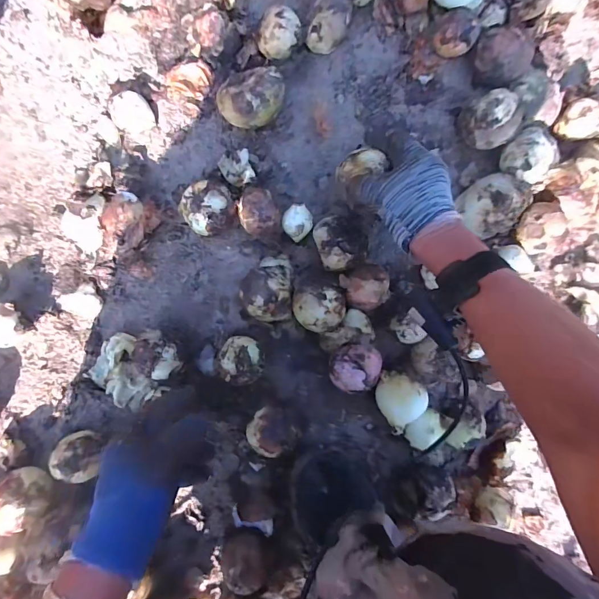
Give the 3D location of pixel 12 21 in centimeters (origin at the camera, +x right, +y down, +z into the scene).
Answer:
(-32.7, -31.7, 40.2)

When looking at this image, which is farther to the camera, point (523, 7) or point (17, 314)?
point (523, 7)

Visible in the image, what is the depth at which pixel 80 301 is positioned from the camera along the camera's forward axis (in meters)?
0.419

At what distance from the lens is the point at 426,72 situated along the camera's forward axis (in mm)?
486

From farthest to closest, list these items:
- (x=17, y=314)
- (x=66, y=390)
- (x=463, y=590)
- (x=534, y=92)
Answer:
1. (x=534, y=92)
2. (x=66, y=390)
3. (x=17, y=314)
4. (x=463, y=590)

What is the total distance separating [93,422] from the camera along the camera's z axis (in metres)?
0.424

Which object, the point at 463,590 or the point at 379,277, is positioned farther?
the point at 379,277

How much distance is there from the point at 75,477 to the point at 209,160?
1.309 ft

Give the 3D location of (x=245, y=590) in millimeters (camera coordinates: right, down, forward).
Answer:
(-63, 339, 409)

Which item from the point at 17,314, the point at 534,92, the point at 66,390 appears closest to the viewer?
the point at 17,314

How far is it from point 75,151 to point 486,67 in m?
0.513

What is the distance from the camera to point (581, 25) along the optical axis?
0.536m

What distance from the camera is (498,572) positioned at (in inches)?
6.20

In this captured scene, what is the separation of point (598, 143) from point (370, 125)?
0.313 metres

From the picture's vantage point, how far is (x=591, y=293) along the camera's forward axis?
1.689 ft

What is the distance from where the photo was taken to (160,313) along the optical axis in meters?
0.443

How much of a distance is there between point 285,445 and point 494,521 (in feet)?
0.947

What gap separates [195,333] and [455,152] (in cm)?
42.7

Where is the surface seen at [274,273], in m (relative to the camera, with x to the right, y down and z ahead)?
(-0.031, -0.030, 0.426)

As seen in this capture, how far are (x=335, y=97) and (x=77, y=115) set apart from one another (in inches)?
12.52

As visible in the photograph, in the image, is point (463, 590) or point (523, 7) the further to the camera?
point (523, 7)

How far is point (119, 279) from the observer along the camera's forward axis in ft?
1.407

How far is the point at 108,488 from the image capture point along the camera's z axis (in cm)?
27.7
